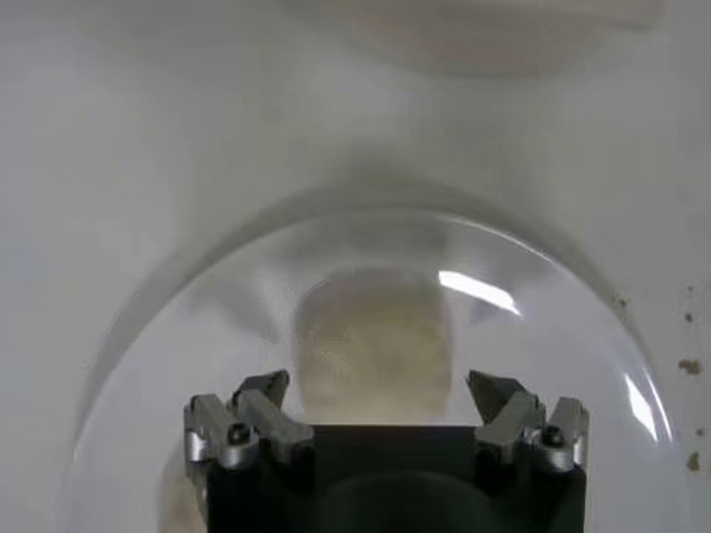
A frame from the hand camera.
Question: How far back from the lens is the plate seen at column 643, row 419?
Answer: 26 cm

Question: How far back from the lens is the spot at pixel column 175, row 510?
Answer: 23 cm

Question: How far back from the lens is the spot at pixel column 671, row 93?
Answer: 29 cm

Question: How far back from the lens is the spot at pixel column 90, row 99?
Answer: 25 cm

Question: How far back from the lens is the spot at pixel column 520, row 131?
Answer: 27 cm

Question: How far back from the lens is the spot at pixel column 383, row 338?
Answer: 25 cm

